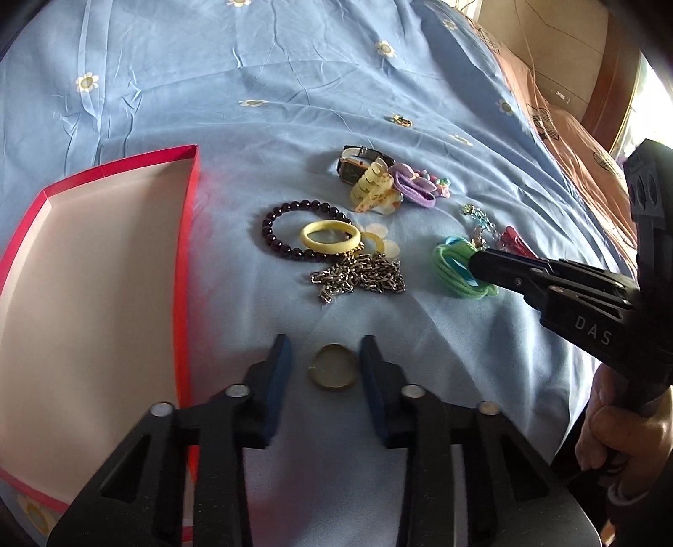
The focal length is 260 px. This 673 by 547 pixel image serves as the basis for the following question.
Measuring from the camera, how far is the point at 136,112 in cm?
27.7

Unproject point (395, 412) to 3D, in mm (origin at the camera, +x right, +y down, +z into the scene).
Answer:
(22, 42, 70)

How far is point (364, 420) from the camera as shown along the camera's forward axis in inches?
4.03

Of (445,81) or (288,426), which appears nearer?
(288,426)

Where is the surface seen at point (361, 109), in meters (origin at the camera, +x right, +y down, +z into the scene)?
(0.058, -0.264, 0.346)

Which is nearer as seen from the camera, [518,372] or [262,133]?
[518,372]

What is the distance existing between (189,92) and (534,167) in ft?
2.267

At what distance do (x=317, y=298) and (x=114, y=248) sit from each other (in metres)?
0.160

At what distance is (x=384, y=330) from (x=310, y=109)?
1.006 feet

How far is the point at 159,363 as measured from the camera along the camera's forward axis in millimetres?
111

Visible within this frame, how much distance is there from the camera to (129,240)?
0.156m

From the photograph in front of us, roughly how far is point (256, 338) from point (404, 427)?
3.34 inches

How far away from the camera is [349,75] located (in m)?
0.381

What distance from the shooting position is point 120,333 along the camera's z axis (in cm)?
11.5

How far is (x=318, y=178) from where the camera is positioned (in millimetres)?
222

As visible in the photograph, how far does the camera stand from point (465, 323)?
136mm

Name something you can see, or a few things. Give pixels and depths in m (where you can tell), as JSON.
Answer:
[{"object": "blue bedspread", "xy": [295, 105], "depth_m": 0.305}, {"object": "red box", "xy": [184, 234]}]

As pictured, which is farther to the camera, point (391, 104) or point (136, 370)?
point (391, 104)
